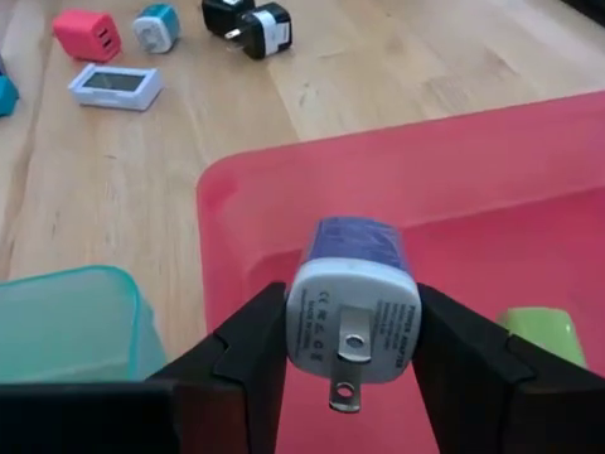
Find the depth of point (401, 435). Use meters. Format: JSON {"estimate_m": 0.167}
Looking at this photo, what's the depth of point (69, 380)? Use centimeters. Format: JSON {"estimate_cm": 18.4}
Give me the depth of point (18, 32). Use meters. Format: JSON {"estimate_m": 0.408}
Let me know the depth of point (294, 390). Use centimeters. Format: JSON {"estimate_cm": 18.2}
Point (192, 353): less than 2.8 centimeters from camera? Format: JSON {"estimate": false}
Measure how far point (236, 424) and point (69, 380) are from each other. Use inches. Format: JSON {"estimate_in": 6.6}
